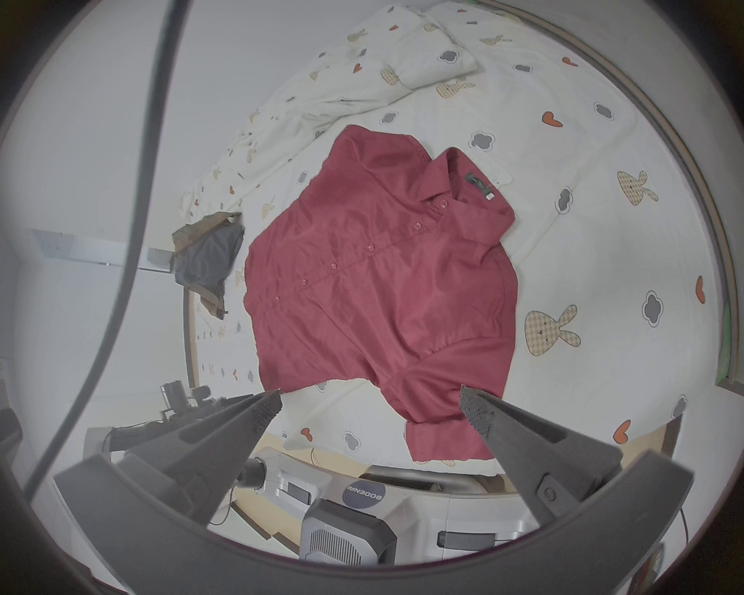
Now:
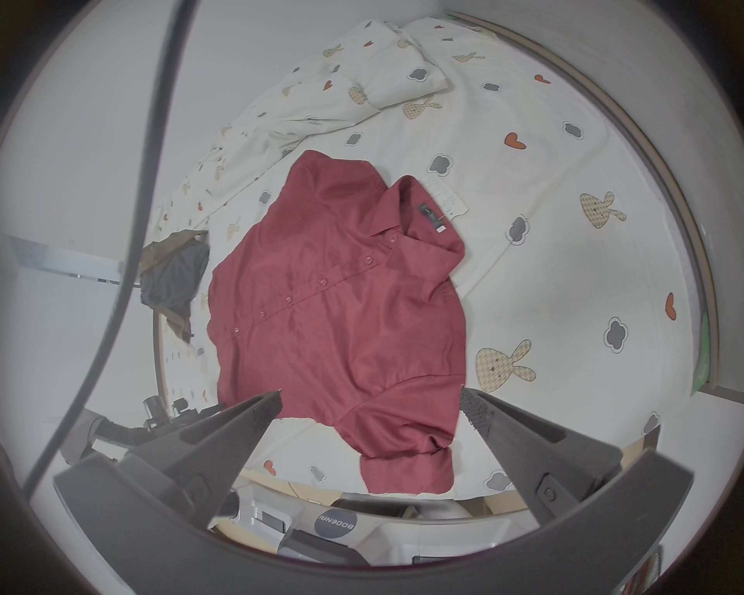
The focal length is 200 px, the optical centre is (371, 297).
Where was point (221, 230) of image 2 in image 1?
[255, 211]
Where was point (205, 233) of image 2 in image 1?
[238, 214]
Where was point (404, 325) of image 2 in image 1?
[456, 286]
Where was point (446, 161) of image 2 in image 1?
[488, 138]
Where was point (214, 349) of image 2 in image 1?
[250, 322]
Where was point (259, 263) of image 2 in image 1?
[300, 234]
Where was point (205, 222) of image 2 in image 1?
[238, 204]
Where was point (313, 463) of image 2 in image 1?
[350, 433]
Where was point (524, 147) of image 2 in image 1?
[561, 125]
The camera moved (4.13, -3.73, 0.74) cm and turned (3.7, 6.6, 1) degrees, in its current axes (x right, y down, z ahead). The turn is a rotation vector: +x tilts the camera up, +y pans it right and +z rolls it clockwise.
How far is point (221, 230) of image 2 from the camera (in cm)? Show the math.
Same point in image 1: (255, 211)
Lens distortion: too large to triangulate
Estimated depth ≈ 58.7 cm
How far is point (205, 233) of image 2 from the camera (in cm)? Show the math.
Same point in image 1: (238, 214)
Lens distortion: too large to triangulate
Estimated depth ≈ 63.4 cm
